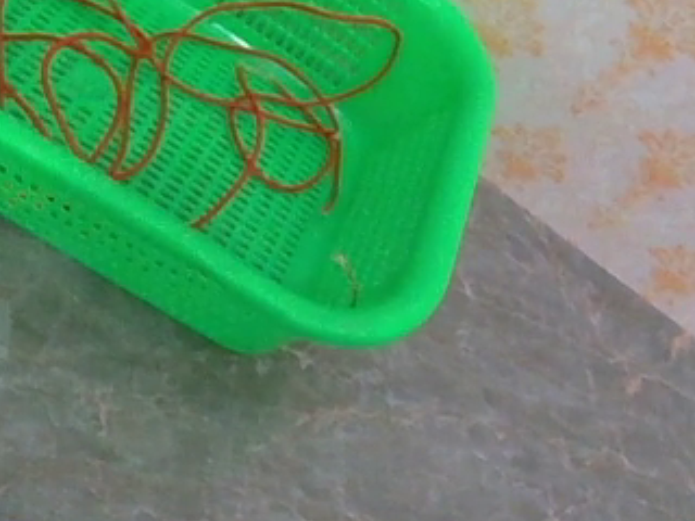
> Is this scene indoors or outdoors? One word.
Indoors
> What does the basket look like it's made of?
Molded plastic
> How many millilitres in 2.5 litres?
2500 millilitres
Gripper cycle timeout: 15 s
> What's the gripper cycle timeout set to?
The gripper cycle timeout is 15 s.
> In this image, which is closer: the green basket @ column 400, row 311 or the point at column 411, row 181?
The green basket @ column 400, row 311
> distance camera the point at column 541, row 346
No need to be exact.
54 cm
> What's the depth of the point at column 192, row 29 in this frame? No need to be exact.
51 cm
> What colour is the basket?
The basket is bright green.
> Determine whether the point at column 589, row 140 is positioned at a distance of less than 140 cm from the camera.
Yes
